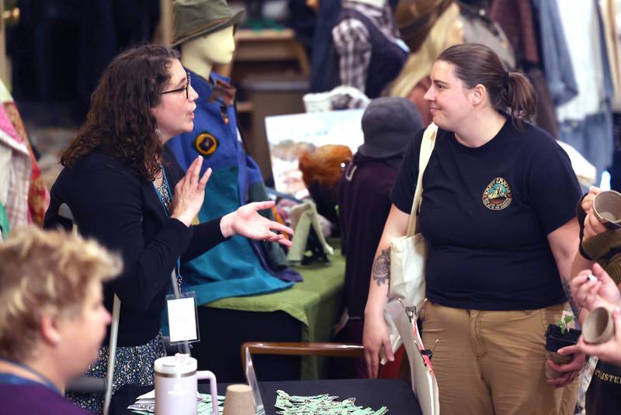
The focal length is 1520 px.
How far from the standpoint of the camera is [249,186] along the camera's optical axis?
19.2 feet

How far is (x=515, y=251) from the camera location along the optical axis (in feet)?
14.0

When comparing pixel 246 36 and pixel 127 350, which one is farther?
pixel 246 36

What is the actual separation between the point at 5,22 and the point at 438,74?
3295mm

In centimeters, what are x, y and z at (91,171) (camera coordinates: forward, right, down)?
(374, -54, -9)

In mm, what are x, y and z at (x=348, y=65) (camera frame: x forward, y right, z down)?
(8610, 213, -803)

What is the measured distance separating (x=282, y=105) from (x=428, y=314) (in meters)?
6.62

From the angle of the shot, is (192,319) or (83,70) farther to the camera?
(83,70)

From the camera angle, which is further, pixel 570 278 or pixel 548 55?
pixel 548 55

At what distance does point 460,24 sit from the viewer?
7672mm

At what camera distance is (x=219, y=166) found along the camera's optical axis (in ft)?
18.1

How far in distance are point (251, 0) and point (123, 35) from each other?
159 inches

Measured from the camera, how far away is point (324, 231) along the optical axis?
6893 millimetres

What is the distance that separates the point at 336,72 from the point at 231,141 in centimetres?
377

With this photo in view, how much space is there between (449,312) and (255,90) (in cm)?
677

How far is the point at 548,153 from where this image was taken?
4.19m

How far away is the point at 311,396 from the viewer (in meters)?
3.82

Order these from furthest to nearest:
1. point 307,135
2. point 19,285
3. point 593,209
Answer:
point 307,135 → point 593,209 → point 19,285

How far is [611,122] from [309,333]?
507 cm

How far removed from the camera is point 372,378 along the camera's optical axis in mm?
4064

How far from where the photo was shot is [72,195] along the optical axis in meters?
3.72

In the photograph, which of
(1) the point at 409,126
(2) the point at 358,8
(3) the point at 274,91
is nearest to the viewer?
(1) the point at 409,126

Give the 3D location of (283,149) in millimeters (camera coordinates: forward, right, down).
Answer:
(7175, -126, -274)
